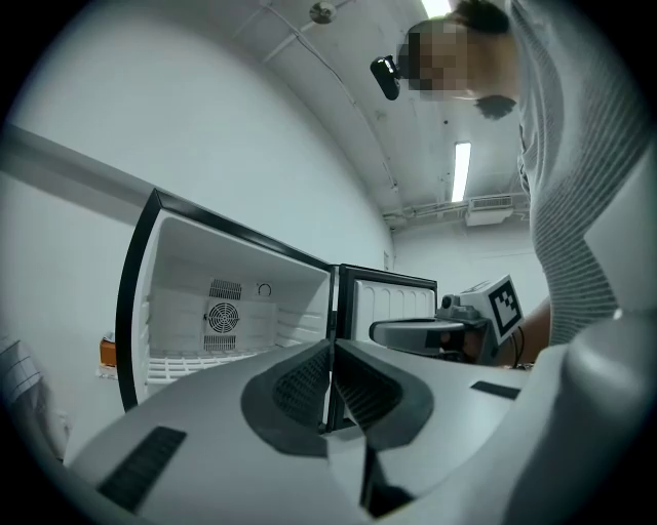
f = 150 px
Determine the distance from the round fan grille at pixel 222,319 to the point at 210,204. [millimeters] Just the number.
606
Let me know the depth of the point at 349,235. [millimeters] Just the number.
1827
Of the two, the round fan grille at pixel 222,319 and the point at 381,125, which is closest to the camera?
round fan grille at pixel 222,319
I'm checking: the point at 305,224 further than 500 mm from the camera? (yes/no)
yes
